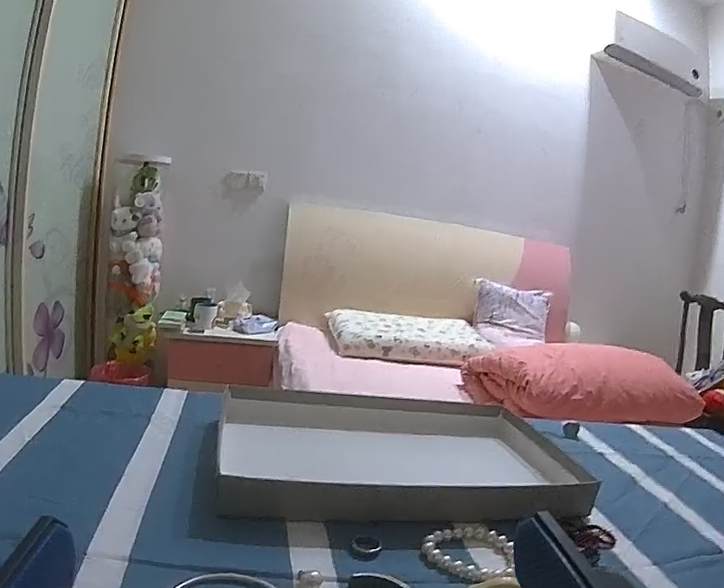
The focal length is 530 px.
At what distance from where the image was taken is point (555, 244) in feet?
8.636

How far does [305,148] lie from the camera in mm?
2379

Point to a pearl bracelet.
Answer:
[468,552]

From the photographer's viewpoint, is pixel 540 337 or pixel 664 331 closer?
pixel 540 337

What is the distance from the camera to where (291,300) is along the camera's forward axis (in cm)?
237.1

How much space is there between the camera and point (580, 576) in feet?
0.264

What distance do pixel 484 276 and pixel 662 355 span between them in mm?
1413

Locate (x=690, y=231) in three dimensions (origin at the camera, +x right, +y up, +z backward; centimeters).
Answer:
(209.3, 46.7, -290.2)

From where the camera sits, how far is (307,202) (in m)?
2.408

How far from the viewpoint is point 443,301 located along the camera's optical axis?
2507 millimetres

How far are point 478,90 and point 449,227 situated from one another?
29.21 inches

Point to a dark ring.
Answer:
(366, 546)

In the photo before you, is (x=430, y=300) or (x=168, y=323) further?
(x=430, y=300)

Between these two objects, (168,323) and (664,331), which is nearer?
(168,323)

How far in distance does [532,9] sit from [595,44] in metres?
0.430

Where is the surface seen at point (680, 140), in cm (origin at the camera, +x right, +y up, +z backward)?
(201.2, 103.1, -282.0)

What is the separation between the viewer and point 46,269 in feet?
5.404

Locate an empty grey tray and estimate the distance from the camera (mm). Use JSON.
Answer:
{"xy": [408, 494], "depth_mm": 364}

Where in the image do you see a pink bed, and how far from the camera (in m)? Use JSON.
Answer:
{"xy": [473, 364], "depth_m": 1.796}

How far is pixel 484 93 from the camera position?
99.37 inches

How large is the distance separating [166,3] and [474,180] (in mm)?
1723
